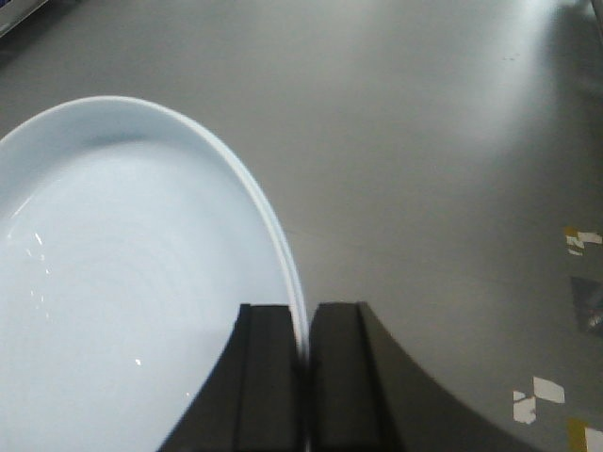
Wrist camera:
Please give distance of the plate at (x=123, y=283) from the point at (x=547, y=86). Use millimetres.
2070 mm
how far between the point at (x=544, y=425) and the point at (x=135, y=399)
Use millimetres.
1149 mm
Could you tell me how far apart the point at (x=566, y=35) and the point at (x=52, y=121) really are, in millimetres?
2443 mm
Checking: how far is the point at (x=566, y=35) from my camera right now, in millimetres?
2113 mm
Depth to the point at (x=544, y=425), please. Use millimetres.
1049 mm
How far into the scene is the point at (x=135, y=399), counting from the camera, in millimetres?
161 mm
So how far away from us is the plate at (x=123, y=283) in this picture, in millimetres?
176 mm
